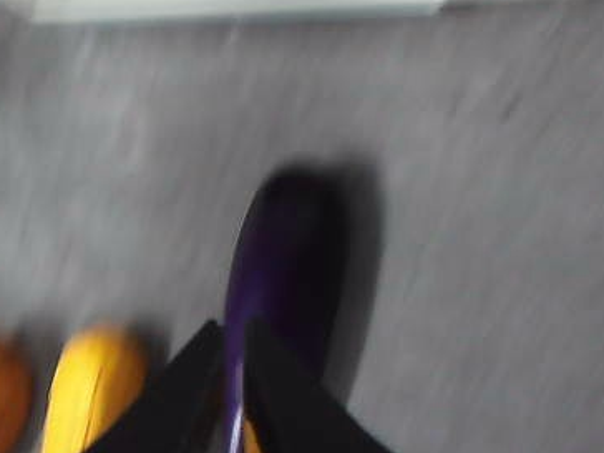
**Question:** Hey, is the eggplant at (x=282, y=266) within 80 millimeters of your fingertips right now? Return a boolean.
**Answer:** false

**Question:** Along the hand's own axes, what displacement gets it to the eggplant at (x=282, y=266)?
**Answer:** 21 millimeters to the right, then 80 millimeters down, then 168 millimeters forward

